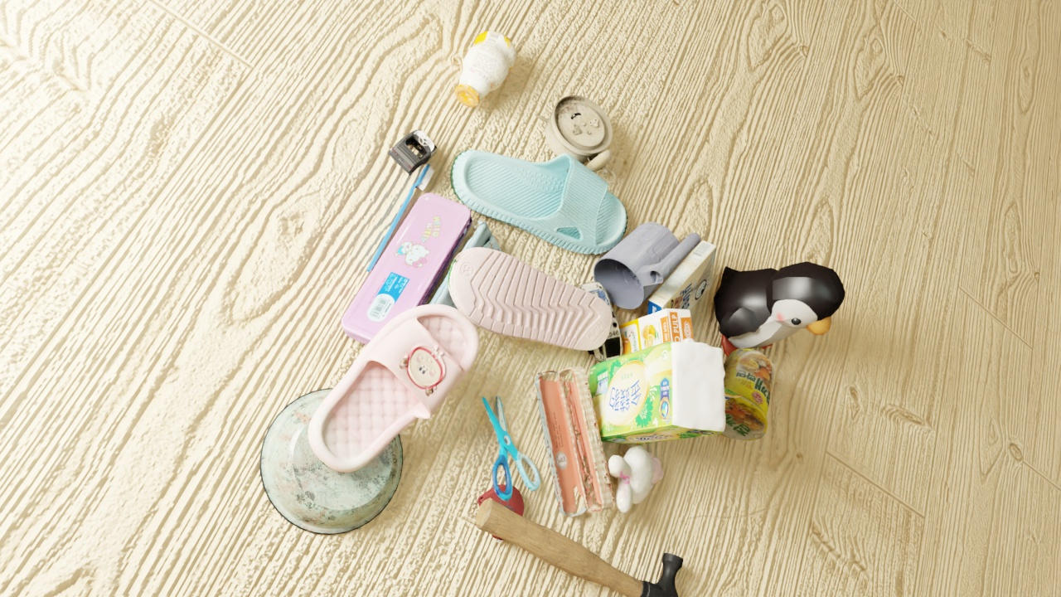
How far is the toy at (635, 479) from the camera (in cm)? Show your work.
Endpoints: (628, 449), (628, 511)
True span ≈ 8.2 cm
Apparent span = 511 - 449 = 62 px
Focal length ≈ 760 px
Distance = focal length × true span / apparent span = 760 × 8.2 / 62 = 100.5 cm
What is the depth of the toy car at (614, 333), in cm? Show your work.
Endpoints: (595, 281), (605, 359)
True span ≈ 10.6 cm
Apparent span = √((605 - 595)² + (359 - 281)²) = 79 px
Distance = focal length × true span / apparent span = 760 × 10.6 / 79 = 102.0 cm
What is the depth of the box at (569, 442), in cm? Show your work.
Endpoints: (558, 371), (589, 512)
True span ≈ 18.3 cm
Apparent span = √((589 - 558)² + (512 - 371)²) = 144 px
Distance = focal length × true span / apparent span = 760 × 18.3 / 144 = 96.6 cm
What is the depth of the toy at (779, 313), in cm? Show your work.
Endpoints: (715, 313), (843, 286)
True span ≈ 19.2 cm
Apparent span = √((843 - 715)² + (313 - 286)²) = 131 px
Distance = focal length × true span / apparent span = 760 × 19.2 / 131 = 111.4 cm
